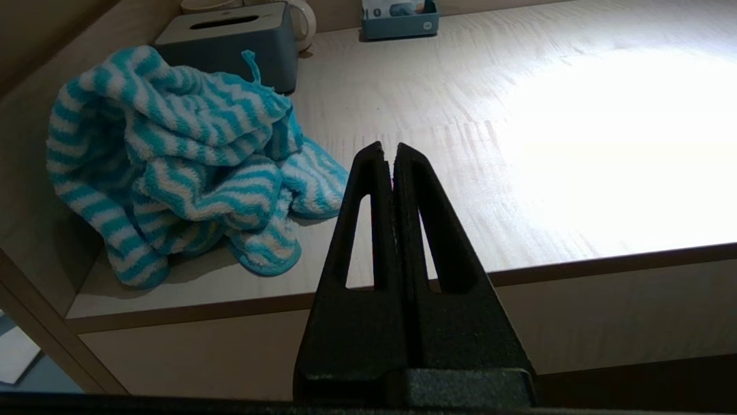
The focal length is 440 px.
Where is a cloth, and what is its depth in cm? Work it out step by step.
Pixel: (186, 165)
Opposite edges: (110, 57), (268, 274)
Size in the image = sqrt((268 - 110)^2 + (274 - 57)^2) = 268 px
True size: about 19.0 cm
Depth = focal length * true size / size in the image = 440 * 19.0 / 268 = 31.2 cm
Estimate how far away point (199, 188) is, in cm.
33.5
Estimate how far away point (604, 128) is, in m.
0.441
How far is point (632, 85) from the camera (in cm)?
50.1
